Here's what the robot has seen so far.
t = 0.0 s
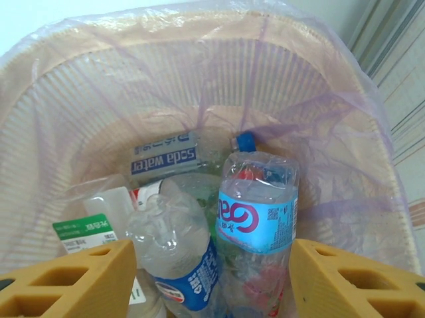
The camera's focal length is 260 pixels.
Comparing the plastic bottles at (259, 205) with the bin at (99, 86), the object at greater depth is the bin.
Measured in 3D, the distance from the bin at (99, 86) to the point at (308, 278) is 22.2 cm.
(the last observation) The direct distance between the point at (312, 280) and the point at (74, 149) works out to 24.4 cm.
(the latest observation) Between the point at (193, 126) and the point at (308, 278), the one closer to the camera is the point at (308, 278).
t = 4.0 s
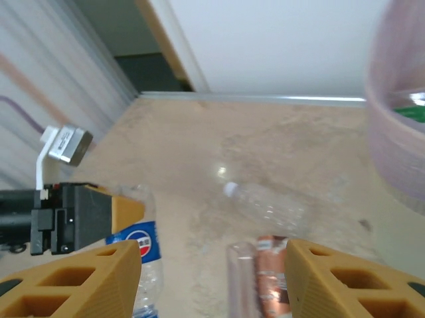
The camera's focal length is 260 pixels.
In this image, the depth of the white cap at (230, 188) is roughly 49.6 cm.
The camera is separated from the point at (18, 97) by 71.7 cm.
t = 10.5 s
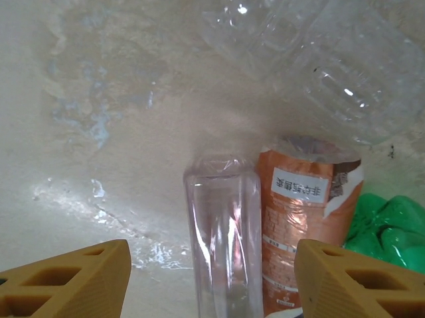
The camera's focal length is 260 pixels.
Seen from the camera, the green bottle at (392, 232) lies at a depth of 15.8 cm.
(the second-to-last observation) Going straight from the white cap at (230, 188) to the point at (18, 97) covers 65.3 cm.
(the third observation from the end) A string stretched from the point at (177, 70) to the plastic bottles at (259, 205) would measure 14.0 cm.
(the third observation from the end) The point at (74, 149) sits 25.2 cm from the camera.
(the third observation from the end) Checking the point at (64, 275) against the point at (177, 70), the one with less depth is the point at (64, 275).
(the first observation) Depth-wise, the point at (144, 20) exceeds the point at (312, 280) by 11.8 cm.
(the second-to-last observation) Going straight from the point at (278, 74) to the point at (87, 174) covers 62.6 cm.
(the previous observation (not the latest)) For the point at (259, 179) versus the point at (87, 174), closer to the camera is the point at (259, 179).
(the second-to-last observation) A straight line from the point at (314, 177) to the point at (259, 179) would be 10.7 cm long.
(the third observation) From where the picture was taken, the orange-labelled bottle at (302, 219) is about 13.9 cm away.
